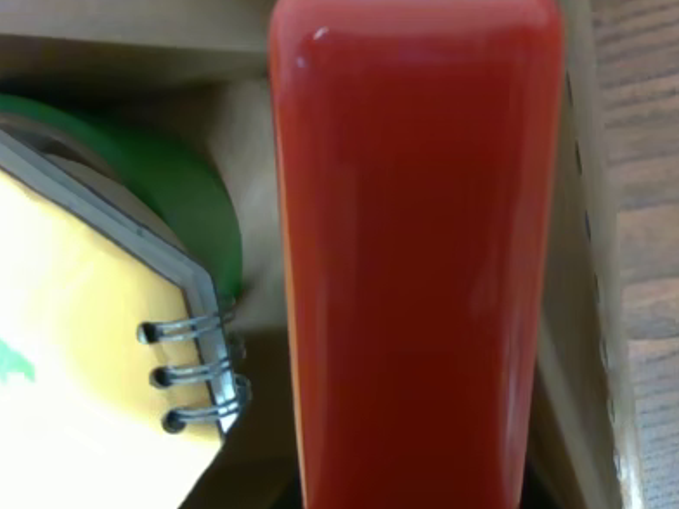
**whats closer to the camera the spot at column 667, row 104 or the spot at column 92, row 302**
spot at column 92, row 302

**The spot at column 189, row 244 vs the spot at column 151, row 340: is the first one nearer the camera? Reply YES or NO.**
NO

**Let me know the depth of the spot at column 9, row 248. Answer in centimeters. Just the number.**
10.0

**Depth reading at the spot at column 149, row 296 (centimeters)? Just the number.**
10.2

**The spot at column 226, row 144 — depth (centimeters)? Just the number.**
18.4

